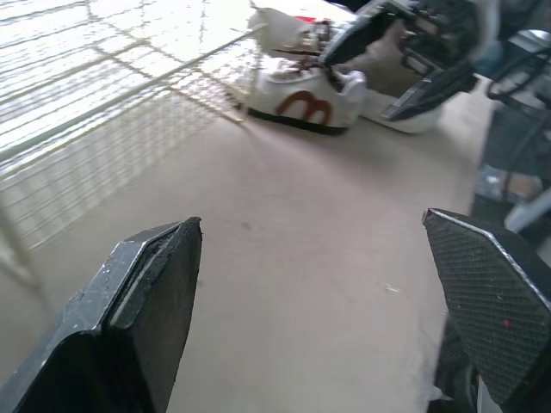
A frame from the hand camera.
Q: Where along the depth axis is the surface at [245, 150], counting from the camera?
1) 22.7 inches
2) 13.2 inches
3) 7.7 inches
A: 2
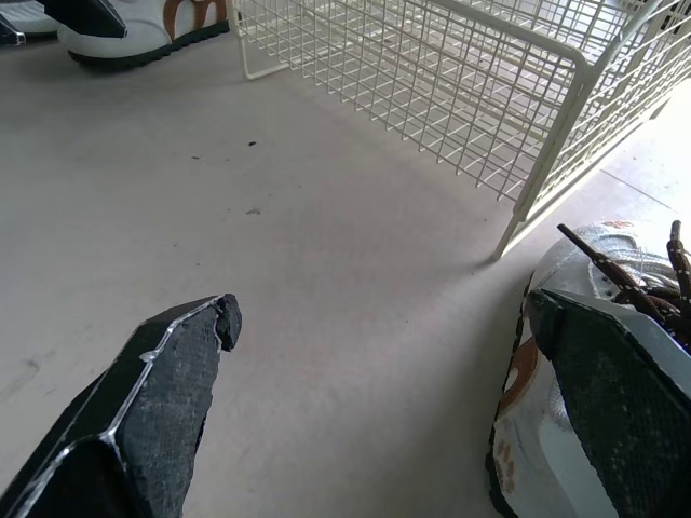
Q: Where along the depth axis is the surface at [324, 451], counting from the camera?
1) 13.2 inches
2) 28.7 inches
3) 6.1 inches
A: 3
